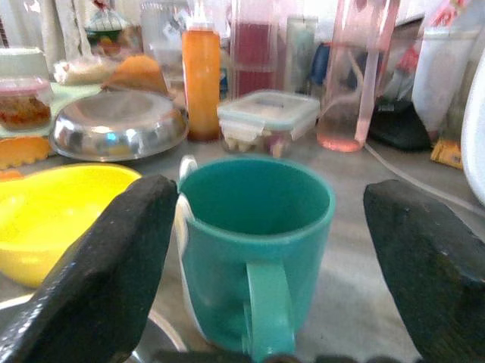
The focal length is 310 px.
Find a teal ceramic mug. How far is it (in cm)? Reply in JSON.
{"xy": [268, 275], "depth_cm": 11.6}
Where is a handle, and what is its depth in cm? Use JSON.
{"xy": [268, 319], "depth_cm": 10.3}
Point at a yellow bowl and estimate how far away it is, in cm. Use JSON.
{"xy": [49, 207], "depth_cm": 24.1}
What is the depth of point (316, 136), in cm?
49.0
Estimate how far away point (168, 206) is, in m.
0.093
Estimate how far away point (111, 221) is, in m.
0.067
